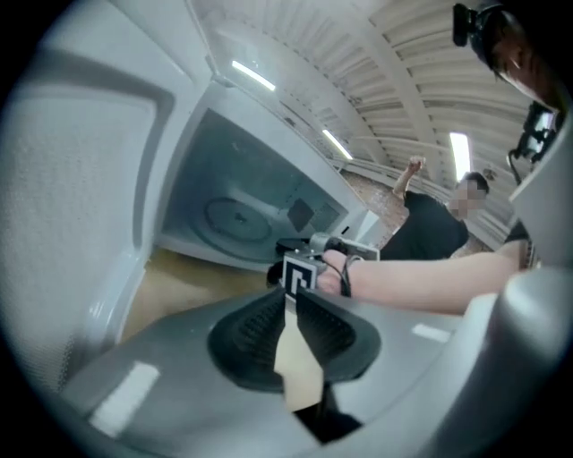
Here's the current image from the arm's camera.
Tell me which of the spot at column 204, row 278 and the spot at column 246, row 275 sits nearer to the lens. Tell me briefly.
The closer one is the spot at column 204, row 278.
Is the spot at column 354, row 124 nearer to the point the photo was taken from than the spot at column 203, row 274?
no
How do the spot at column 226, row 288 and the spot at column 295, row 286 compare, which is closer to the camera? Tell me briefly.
The spot at column 295, row 286 is in front.
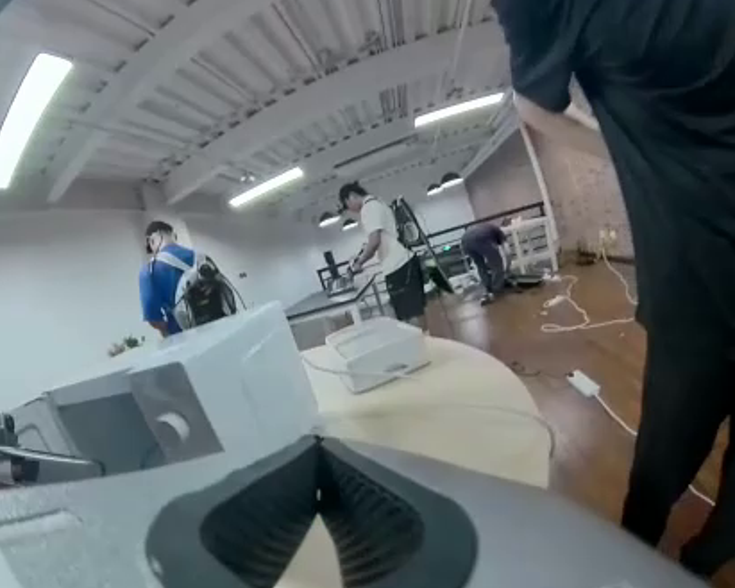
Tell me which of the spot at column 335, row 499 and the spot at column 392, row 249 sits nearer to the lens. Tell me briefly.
The closer one is the spot at column 335, row 499.
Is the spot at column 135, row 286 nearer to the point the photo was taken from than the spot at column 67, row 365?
no
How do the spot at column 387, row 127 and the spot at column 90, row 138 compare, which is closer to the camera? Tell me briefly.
The spot at column 90, row 138 is in front.
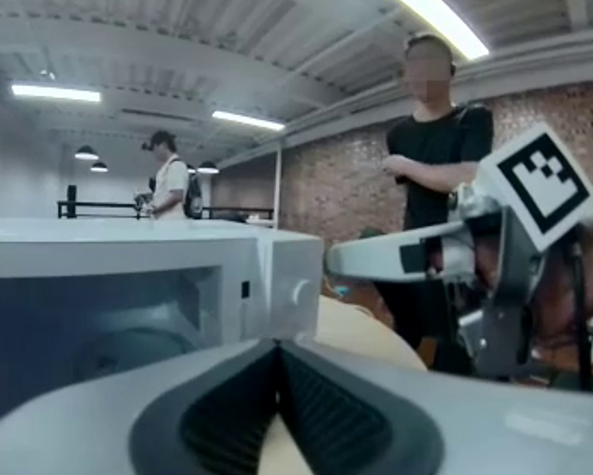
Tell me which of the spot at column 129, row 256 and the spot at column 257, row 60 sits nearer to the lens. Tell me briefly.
The closer one is the spot at column 129, row 256.
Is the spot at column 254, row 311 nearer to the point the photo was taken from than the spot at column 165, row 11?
yes
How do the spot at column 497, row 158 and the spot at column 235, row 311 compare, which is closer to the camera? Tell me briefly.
The spot at column 497, row 158 is in front.
